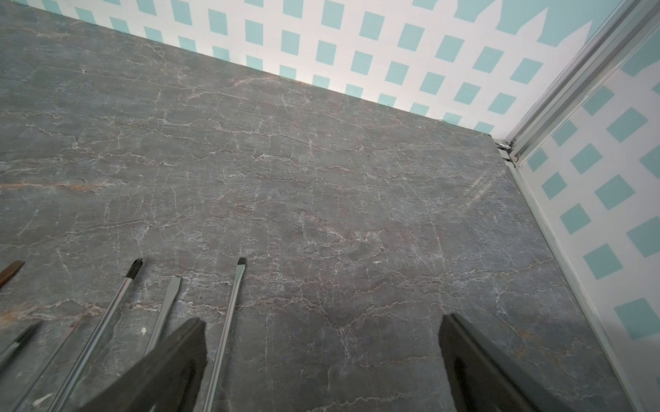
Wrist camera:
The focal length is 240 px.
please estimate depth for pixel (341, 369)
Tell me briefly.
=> The photo places pixel (341, 369) at a depth of 16.2 centimetres.
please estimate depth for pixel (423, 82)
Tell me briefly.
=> The photo places pixel (423, 82) at a depth of 40.1 centimetres.
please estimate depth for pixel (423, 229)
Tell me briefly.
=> The photo places pixel (423, 229) at a depth of 25.9 centimetres.
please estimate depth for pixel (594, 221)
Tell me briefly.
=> The photo places pixel (594, 221) at a depth of 32.3 centimetres.
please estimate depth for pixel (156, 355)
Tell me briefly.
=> The photo places pixel (156, 355) at a depth of 7.3 centimetres.
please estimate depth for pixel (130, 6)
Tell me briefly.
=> The photo places pixel (130, 6) at a depth of 38.0 centimetres.
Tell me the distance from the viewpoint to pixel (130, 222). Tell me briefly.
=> The camera sees pixel (130, 222) at a depth of 19.1 centimetres.
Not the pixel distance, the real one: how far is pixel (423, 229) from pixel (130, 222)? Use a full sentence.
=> The vector from pixel (423, 229) to pixel (130, 222) has a length of 27.1 centimetres.
